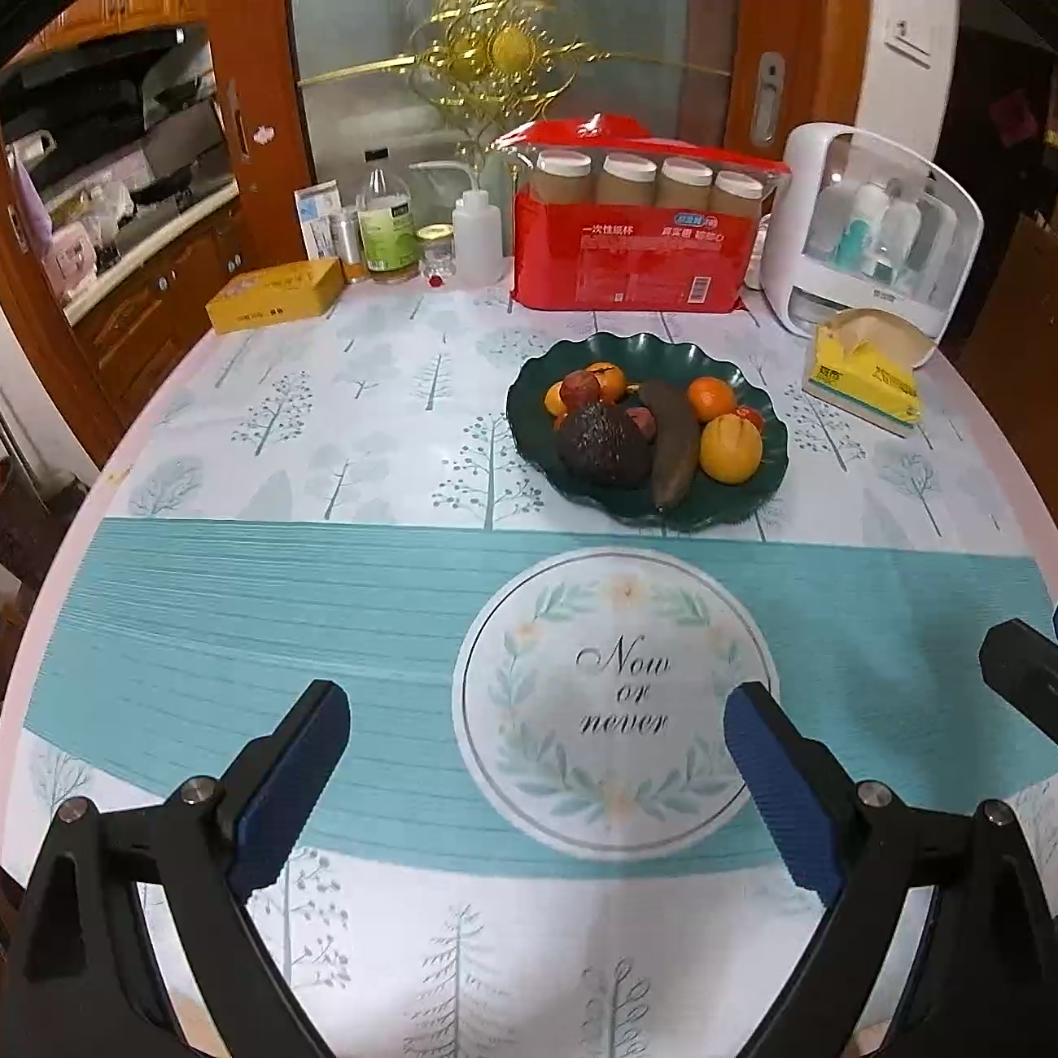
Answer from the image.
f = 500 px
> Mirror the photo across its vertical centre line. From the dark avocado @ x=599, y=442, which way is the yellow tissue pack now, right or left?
left
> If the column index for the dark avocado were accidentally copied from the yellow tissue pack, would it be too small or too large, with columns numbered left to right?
too large
